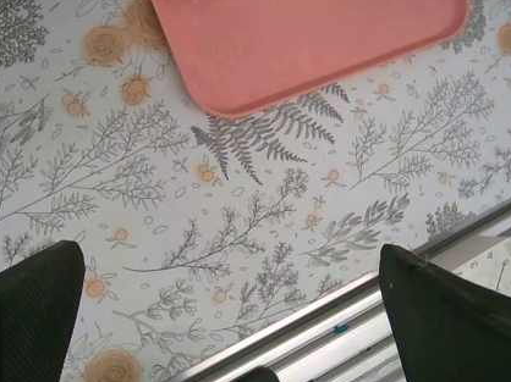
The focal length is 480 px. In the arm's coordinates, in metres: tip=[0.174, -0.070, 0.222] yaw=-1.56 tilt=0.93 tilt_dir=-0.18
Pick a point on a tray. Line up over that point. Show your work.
Tray: at (296, 23)
Spot straight below the gripper: (160, 227)
Gap right in the image ≈ 0.109 m
Gap up in the image ≈ 0.165 m
Image right, in the arm's axes = (cos(yaw), sin(yaw)) = (cos(-1.56), sin(-1.56)) = (0.011, -1.000)
Image up, in the arm's axes = (-sin(yaw), cos(yaw)) = (1.000, 0.011)
Move = gap right · image right + gap up · image up = 0.109 · (0.011, -1.000) + 0.165 · (1.000, 0.011) = (0.166, -0.107) m
Goal = tip + move = (0.174, -0.070) + (0.166, -0.107) = (0.340, -0.177) m
Length of the move = √(0.166² + (-0.107)²) = 0.197 m
Lined up before moving (within 0.02 m)? 0.197 ≥ 0.02, so no
